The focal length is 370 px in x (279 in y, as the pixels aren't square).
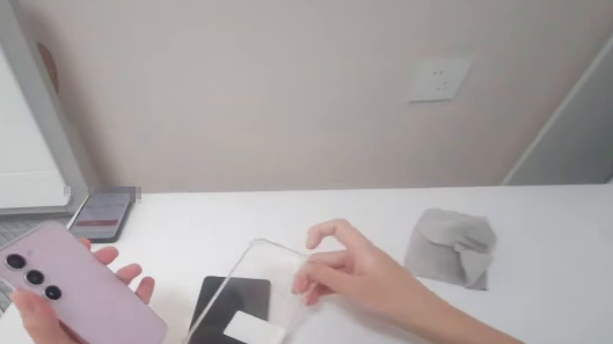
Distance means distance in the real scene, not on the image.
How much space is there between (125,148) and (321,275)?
0.786 meters

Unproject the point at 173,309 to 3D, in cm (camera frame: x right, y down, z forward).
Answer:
(-12.1, 17.2, 31.8)

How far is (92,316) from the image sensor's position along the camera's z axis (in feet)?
0.600

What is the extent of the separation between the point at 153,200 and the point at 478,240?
1.400 ft

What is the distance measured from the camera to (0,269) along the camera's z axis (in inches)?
5.88

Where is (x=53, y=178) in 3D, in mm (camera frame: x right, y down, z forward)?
(-526, -7, 708)

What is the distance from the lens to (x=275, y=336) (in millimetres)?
285

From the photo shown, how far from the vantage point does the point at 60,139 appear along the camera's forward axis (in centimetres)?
67.6

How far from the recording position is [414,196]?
581 millimetres

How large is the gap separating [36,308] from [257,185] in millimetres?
802

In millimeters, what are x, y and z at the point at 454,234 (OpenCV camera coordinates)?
(165, 99, 489)

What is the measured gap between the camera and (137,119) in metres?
0.926

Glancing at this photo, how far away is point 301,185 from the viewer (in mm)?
940

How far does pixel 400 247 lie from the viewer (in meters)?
0.476

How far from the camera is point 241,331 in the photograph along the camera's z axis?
277 mm
